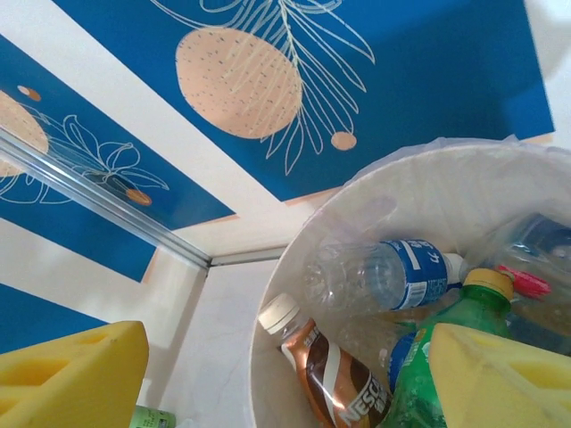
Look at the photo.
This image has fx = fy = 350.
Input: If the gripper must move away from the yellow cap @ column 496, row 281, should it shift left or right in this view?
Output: left
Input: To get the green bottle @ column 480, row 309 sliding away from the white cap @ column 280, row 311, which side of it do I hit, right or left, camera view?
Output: left
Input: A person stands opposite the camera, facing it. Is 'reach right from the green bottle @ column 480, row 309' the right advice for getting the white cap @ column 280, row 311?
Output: yes
